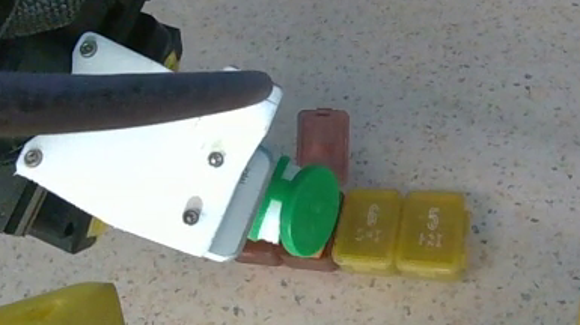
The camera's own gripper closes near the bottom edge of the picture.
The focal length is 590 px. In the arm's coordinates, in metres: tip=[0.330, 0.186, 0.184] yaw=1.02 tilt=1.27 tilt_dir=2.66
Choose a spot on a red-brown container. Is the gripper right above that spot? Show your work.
Red-brown container: at (324, 137)
Spot straight below the gripper: below the image
Error right in the image ~ -0.040 m
Error up in the image ~ 0.157 m
Image right, in the arm's axes = (cos(yaw), sin(yaw)) = (cos(1.02), sin(1.02)) = (0.523, 0.852)
Image up, in the arm's axes = (-sin(yaw), cos(yaw)) = (-0.852, 0.523)
Move = error right * image right + error up * image up = -0.040 * (0.523, 0.852) + 0.157 * (-0.852, 0.523) = (-0.155, 0.048) m
Target = tip + move = (0.330, 0.186) + (-0.155, 0.048) = (0.175, 0.234) m
Length of the move = sqrt((-0.155)**2 + 0.048**2) = 0.162 m
Lined up (within 0.02 m)? 0.162 >= 0.02, so no
